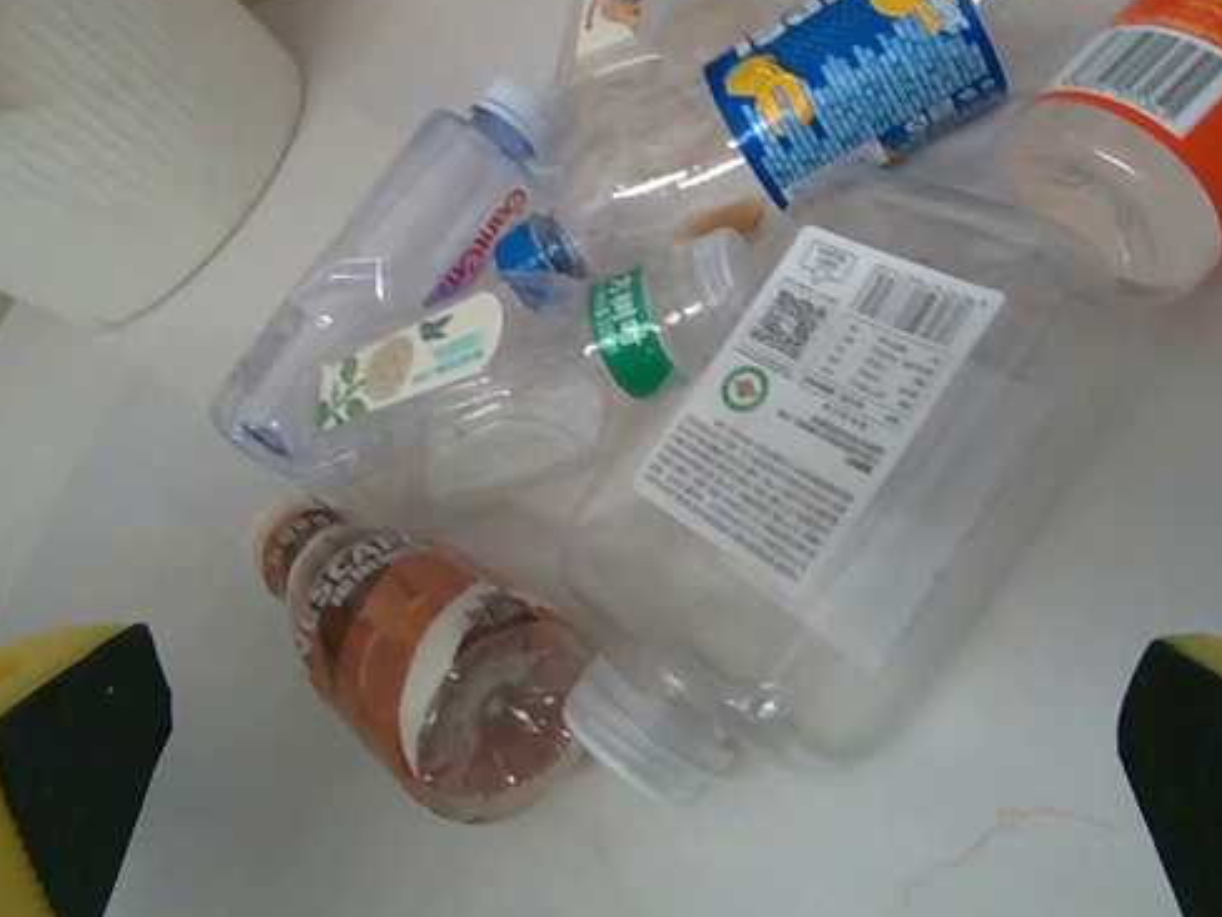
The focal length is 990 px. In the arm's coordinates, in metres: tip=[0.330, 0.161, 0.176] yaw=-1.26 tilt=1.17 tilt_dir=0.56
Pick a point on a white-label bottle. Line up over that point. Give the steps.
White-label bottle: at (835, 452)
Where the gripper would land: (1031, 885)
Gap right in the picture ≈ -0.013 m
Gap up in the picture ≈ 0.083 m
Picture right, in the arm's axes = (cos(yaw), sin(yaw)) = (cos(-1.26), sin(-1.26)) = (0.306, -0.952)
Picture up, in the arm's axes = (-sin(yaw), cos(yaw)) = (0.952, 0.306)
Move = gap right × picture right + gap up × picture up = -0.013 × (0.306, -0.952) + 0.083 × (0.952, 0.306) = (0.075, 0.038) m
Target = tip + move = (0.330, 0.161) + (0.075, 0.038) = (0.405, 0.199) m
Distance to move = √(0.075² + 0.038²) = 0.084 m
Lined up already (within 0.02 m)? 0.084 ≥ 0.02, so no
